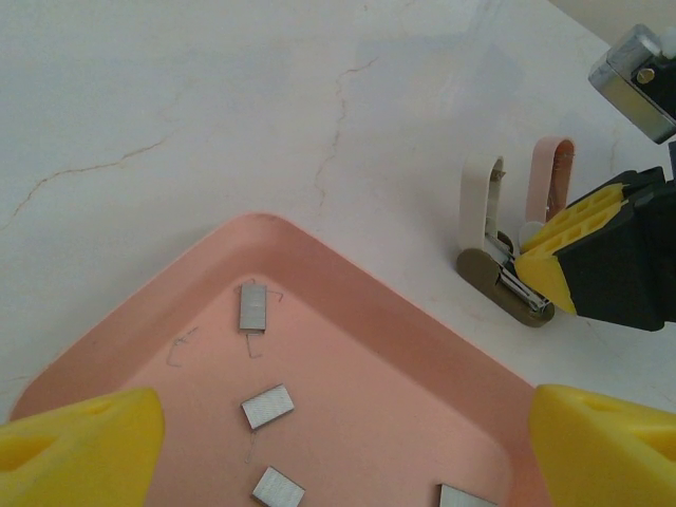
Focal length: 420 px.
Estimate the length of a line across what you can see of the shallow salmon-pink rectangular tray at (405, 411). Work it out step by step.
Actual size ≈ 16.6 cm
Opposite edges: (56, 360), (493, 360)
Apparent size = 493 - 56 = 437 px
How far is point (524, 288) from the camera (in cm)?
24.1
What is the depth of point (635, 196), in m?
0.19
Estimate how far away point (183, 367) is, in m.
0.19
